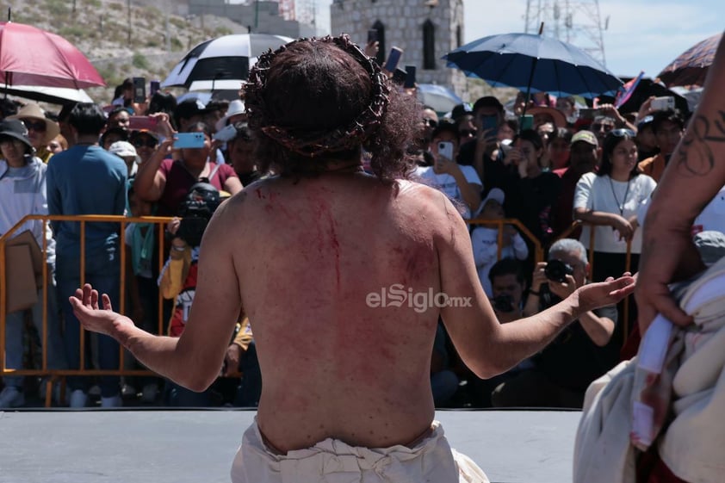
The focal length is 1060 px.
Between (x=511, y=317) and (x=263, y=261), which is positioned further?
(x=511, y=317)

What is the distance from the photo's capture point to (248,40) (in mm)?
10133

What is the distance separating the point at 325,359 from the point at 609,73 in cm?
680

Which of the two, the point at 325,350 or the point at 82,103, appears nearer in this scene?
the point at 325,350

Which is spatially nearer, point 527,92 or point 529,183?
point 529,183

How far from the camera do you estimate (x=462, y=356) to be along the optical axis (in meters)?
2.41

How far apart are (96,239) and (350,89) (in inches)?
184

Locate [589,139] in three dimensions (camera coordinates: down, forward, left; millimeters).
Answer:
(-714, 7375, -1581)

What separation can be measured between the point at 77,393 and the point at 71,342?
340 millimetres

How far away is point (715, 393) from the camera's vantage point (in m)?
1.79

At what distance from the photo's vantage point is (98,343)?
665 centimetres

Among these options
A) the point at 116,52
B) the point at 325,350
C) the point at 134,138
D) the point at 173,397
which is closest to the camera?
the point at 325,350

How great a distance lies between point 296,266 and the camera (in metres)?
2.28

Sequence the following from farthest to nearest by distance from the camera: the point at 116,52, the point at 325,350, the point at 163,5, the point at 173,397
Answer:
the point at 163,5
the point at 116,52
the point at 173,397
the point at 325,350

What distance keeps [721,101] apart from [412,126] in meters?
0.73

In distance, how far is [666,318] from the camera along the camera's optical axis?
192cm

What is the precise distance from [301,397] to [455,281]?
0.42 meters

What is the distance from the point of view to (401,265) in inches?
89.0

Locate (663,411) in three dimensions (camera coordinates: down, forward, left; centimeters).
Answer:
(30, 189, -54)

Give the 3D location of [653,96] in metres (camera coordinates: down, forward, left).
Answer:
(-1.27, 9.27, -2.55)

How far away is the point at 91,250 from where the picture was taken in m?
6.56

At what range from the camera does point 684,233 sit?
1.95 meters

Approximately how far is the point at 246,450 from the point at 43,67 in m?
6.72
